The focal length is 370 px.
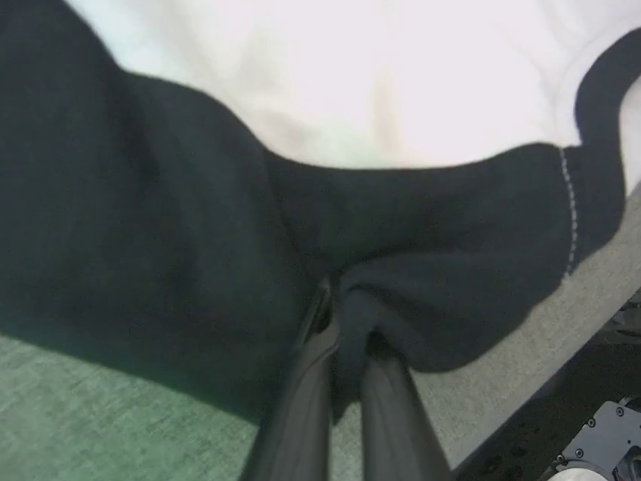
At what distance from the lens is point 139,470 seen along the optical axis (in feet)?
0.317

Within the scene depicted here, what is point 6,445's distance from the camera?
0.298 feet

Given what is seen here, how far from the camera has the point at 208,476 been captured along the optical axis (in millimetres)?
98

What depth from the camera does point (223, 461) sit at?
99 mm

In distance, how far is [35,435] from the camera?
9.2 cm

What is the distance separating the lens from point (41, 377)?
3.65 inches

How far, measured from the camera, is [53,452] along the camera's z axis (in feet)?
0.305
